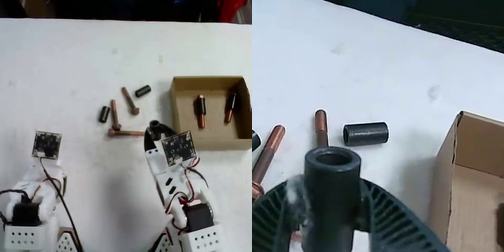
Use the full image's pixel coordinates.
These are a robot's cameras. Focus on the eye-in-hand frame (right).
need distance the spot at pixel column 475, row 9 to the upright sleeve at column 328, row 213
Approx. 65.0 centimeters.

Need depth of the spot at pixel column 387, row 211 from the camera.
Approx. 11.1 centimeters.

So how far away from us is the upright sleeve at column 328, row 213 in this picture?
Approx. 11.6 centimeters.

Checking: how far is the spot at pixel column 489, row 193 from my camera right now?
Approx. 29.2 centimeters.

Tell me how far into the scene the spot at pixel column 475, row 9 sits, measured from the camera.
Approx. 68.3 centimeters.

